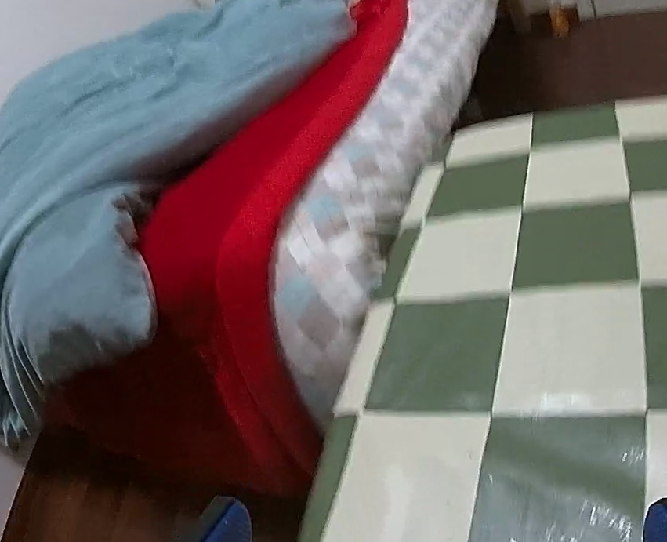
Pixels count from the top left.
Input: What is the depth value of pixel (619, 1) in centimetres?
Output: Approx. 163.7 centimeters.
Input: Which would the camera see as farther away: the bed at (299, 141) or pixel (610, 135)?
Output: The bed at (299, 141).
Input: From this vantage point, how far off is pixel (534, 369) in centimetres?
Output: Approx. 21.7 centimeters.
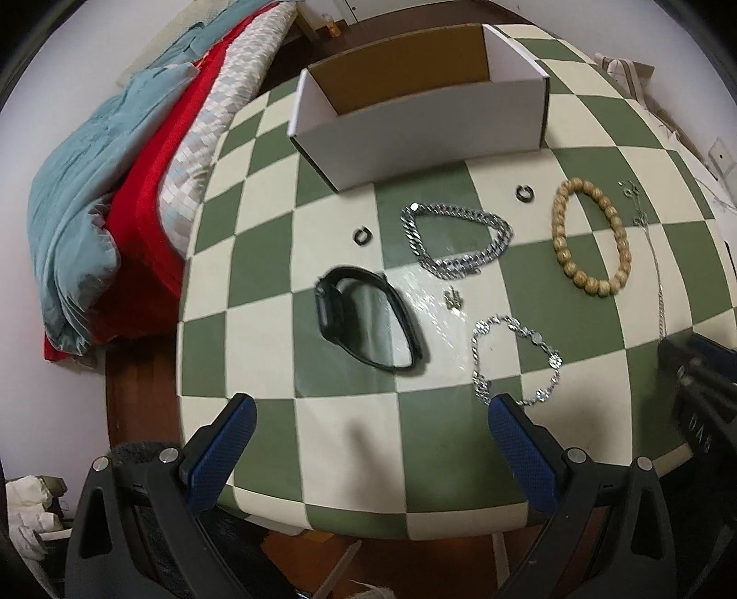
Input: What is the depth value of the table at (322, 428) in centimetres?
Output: Approx. 17.6 centimeters.
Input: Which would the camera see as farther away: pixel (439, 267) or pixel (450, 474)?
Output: Pixel (439, 267).
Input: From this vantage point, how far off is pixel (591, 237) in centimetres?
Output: Approx. 14.1 centimeters.
